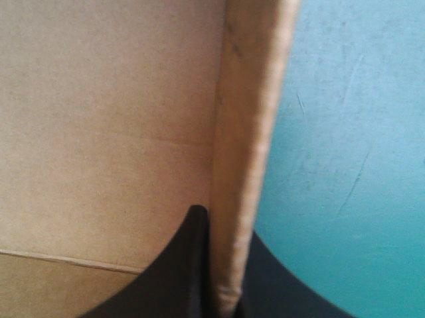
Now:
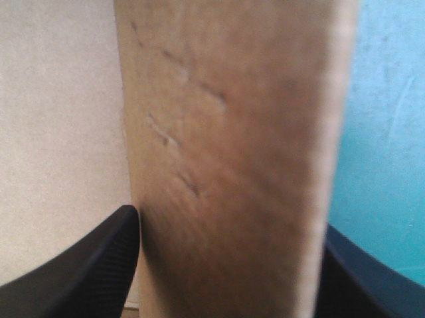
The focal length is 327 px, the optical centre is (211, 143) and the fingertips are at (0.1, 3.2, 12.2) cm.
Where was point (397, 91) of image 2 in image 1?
[351, 65]
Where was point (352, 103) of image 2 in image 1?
[317, 73]
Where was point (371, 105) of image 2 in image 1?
[332, 75]
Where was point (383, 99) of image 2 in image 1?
[340, 71]
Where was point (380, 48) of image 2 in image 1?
[339, 30]
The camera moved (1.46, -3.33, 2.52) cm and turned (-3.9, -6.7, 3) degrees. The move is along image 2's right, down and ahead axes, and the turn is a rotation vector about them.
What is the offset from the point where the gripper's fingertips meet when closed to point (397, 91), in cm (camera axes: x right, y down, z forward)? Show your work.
Match in image 1: (351, 65)
Lens distortion: small
With the camera's turn undone = (351, 65) rotated by (3.9, 6.7, -3) degrees = (397, 27)
Disparity in y = 27 − 91 = -64 px
Pixels from centre = 27 − 143 = -116 px
Depth = (focal length × move down − pixels from centre × move ahead) / disparity = (327 × (-3.33) − (-116) × 2.52) / (-64) = (-1088.91 − (-292.32)) / (-64) = -796.59 / (-64) = 12.4 cm
Right of the camera = (x − centre x) × depth / focal length = (397 − 211) × 12.4 / 327 = 7.1 cm
Down from the camera = (y − centre y) × depth / focal length = (91 − 143) × 12.4 / 327 = -2.0 cm
From the fingertips = (right, down, depth) − fingertips = (7.1, -2.0, 12.4) − (0.1, 3.2, 12.2) = (7.0, -5.2, 0.2) cm
Between the fingers? no
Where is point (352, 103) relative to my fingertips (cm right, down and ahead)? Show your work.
Match in image 1: (317, 73)
Lens distortion: small
With the camera's turn undone = (317, 73) rotated by (3.9, 6.7, -3) degrees = (359, 39)
Disparity in y = 39 − 103 = -64 px
Pixels from centre = 39 − 143 = -104 px
Depth = (focal length × move down − pixels from centre × move ahead) / disparity = (327 × (-3.33) − (-104) × 2.52) / (-64) = (-1088.91 − (-262.08)) / (-64) = -826.83 / (-64) = 12.9 cm
Right of the camera = (x − centre x) × depth / focal length = (352 − 211) × 12.9 / 327 = 5.6 cm
Down from the camera = (y − centre y) × depth / focal length = (103 − 143) × 12.9 / 327 = -1.6 cm
From the fingertips = (right, down, depth) − fingertips = (5.6, -1.6, 12.9) − (0.1, 3.2, 12.2) = (5.5, -4.8, 0.7) cm
Between the fingers? no
